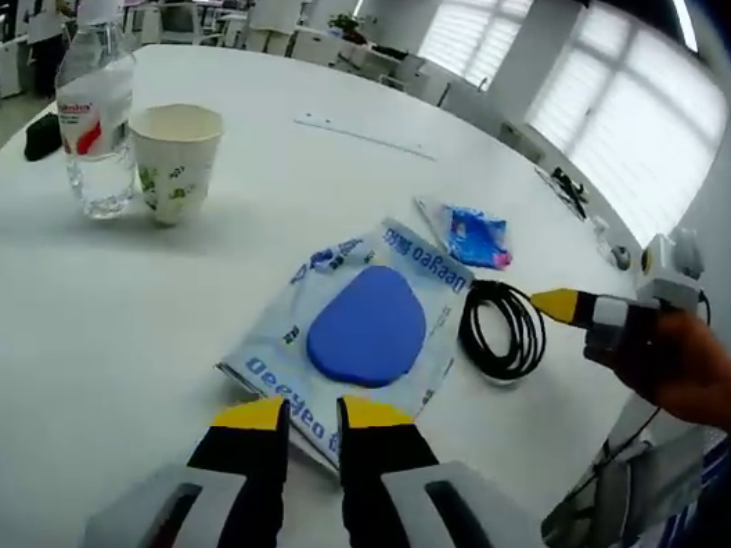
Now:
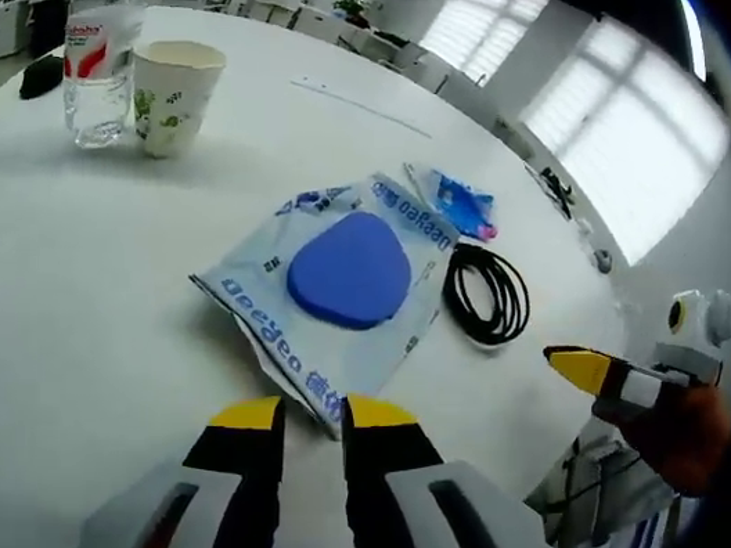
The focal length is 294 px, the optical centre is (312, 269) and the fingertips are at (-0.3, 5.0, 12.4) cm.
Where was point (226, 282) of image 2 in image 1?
[250, 363]
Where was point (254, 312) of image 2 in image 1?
[278, 387]
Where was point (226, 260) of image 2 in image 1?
[247, 338]
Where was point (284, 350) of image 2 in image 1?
[308, 419]
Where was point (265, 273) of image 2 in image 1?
[285, 345]
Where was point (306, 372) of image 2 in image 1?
[329, 435]
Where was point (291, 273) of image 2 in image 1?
[310, 340]
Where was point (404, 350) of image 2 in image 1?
[421, 403]
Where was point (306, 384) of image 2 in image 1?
[329, 446]
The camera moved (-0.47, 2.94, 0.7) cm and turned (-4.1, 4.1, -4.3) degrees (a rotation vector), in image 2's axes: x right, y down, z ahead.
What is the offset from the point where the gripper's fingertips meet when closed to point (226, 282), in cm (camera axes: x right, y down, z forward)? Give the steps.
In image 1: (250, 363)
Lens distortion: too large to triangulate
Depth by eye ≈ 13.8 cm
Right of the camera ≈ -4.2 cm
Down from the camera ≈ 0.7 cm
From the fingertips = (right, down, depth) - fingertips = (-4.2, 0.7, 13.8) - (-0.3, 5.0, 12.4) = (-3.9, -4.3, 1.4) cm
If I closed now, would that point be between the fingertips? no
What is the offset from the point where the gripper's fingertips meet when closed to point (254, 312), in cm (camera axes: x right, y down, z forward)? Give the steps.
In image 1: (278, 387)
Lens distortion: too large to triangulate
Depth by eye ≈ 13.8 cm
Right of the camera = (x - centre x) · depth / focal length = (254 - 312) · 13.8 / 294 = -2.7 cm
Down from the camera = (y - centre y) · depth / focal length = (312 - 269) · 13.8 / 294 = 2.0 cm
From the fingertips = (right, down, depth) - fingertips = (-2.7, 2.0, 13.8) - (-0.3, 5.0, 12.4) = (-2.4, -3.0, 1.4) cm
If I closed now, would that point be between the fingertips? no
